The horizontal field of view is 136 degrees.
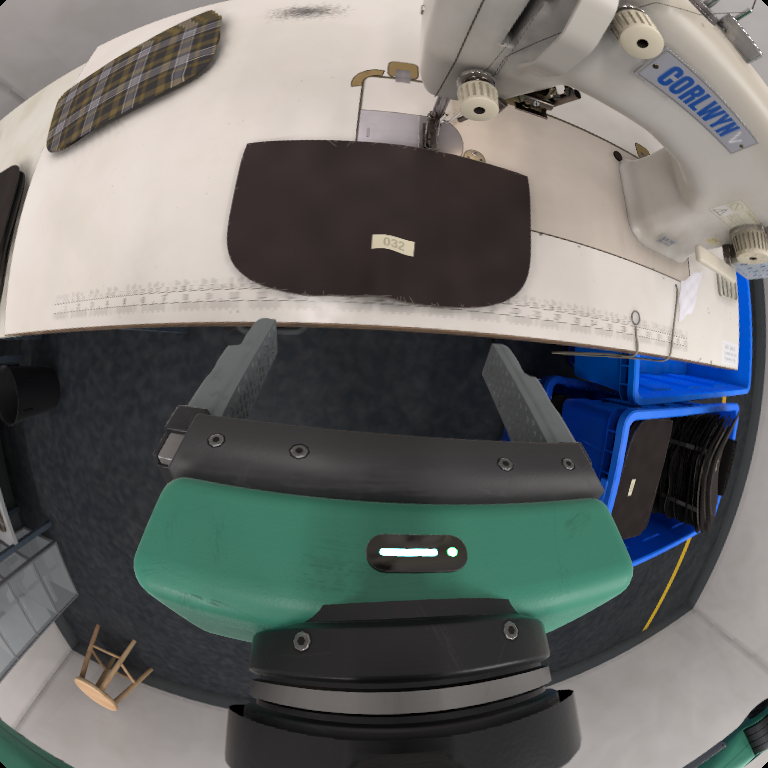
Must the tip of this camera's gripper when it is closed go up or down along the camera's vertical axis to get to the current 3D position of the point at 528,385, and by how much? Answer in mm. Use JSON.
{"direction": "down", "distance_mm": 20}

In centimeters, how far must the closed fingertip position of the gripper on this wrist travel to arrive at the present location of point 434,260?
14.0

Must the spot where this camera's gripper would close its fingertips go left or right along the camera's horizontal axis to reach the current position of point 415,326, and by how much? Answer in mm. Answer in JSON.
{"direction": "right", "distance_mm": 27}

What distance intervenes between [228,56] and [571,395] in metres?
1.364

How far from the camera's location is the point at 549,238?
0.277 m

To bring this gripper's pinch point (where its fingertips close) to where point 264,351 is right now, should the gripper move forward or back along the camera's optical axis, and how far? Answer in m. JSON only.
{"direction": "back", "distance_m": 0.026}

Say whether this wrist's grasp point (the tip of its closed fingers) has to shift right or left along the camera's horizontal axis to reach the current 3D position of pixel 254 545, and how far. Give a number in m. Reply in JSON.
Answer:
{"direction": "left", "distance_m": 0.024}

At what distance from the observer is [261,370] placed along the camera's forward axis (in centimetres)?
13.4

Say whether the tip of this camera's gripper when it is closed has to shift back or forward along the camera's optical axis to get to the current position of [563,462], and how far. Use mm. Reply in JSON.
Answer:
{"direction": "back", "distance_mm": 85}

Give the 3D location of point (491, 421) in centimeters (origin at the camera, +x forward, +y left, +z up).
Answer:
(109.8, -37.9, -13.2)

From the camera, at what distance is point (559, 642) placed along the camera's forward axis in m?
1.328

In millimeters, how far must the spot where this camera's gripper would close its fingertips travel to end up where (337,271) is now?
126

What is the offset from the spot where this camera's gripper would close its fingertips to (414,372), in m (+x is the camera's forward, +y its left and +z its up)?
(0.887, -0.099, 0.018)

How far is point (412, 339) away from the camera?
3.407 feet

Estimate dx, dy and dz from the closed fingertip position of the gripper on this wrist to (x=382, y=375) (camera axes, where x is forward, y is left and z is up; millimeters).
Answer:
(878, 5, 8)

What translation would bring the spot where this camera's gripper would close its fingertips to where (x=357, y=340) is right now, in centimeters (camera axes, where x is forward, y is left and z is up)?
(85.8, 8.4, 11.9)

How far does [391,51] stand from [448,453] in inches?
17.04

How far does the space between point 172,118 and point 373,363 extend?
0.871m

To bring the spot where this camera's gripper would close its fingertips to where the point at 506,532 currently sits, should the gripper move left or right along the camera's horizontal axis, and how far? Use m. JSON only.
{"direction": "right", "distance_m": 0.025}

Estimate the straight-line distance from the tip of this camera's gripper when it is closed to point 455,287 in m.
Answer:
0.138
